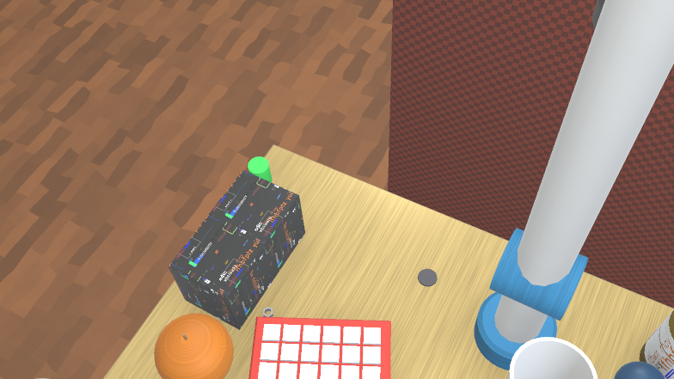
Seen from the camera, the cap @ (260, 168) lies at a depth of 748 mm.
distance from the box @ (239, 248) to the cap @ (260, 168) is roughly 132 mm
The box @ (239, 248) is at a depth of 642 mm.
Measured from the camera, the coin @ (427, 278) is 695 mm away.
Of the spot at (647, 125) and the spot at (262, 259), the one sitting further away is the spot at (647, 125).
